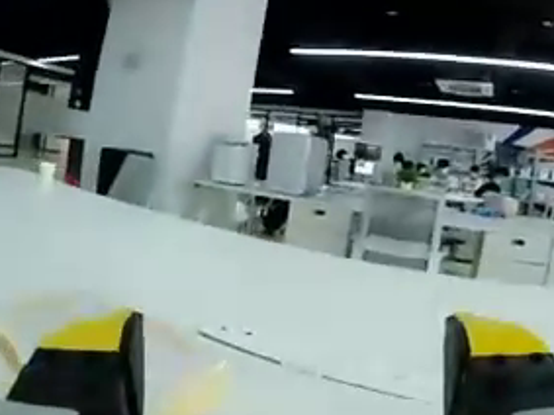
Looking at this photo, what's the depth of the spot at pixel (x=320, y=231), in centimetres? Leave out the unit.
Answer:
255.4
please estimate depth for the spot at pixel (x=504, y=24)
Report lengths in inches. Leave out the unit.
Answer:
137.3
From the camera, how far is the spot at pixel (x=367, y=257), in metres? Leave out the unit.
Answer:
2.345
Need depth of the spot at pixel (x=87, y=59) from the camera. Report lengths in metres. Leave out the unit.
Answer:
3.534
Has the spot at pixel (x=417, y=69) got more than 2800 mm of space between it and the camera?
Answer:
yes
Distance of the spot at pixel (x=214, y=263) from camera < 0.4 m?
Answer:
no
